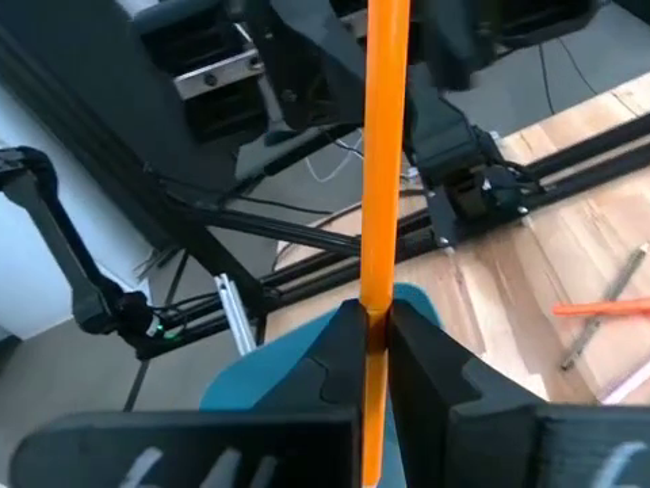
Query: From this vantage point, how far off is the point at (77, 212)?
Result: Approximately 285.8cm.
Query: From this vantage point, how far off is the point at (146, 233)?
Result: Approximately 319.6cm.
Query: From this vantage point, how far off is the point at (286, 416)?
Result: Approximately 3.5cm.
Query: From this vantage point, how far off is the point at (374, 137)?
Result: Approximately 9.3cm.
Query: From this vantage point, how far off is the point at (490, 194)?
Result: Approximately 56.8cm.
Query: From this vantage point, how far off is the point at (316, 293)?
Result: Approximately 68.9cm.
